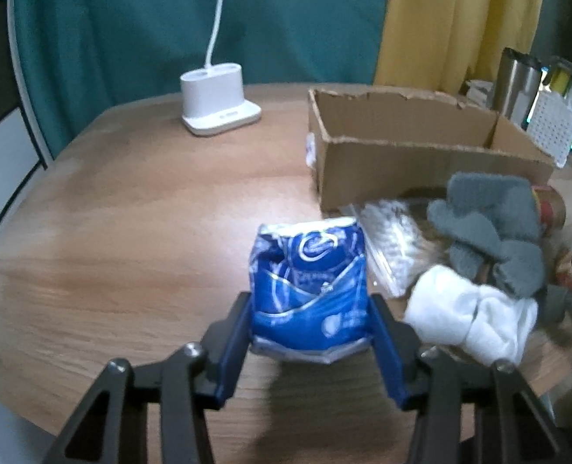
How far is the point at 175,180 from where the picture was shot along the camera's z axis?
257 mm

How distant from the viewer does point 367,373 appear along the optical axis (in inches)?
5.11

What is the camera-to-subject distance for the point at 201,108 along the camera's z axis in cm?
32.9

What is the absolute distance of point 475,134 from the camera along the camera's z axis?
26.7cm

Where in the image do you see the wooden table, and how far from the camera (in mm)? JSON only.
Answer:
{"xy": [114, 235], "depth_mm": 208}

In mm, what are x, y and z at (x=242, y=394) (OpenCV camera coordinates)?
(-26, 88, 126)

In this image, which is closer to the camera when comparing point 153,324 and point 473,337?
point 473,337

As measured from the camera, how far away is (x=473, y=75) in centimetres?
49.1

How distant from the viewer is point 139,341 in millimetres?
145

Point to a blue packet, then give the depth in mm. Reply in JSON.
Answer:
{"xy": [308, 287], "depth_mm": 113}

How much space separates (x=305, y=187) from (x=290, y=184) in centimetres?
1.5

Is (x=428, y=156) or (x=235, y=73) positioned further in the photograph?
(x=235, y=73)

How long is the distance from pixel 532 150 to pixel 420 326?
27.4 centimetres

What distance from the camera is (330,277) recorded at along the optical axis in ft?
0.375

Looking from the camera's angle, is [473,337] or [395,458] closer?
[395,458]

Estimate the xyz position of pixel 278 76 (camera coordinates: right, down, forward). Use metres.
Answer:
(-0.022, -0.313, 0.477)

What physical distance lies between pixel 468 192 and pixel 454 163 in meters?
0.034

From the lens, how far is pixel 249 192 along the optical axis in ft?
0.784

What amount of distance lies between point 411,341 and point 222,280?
0.130 meters
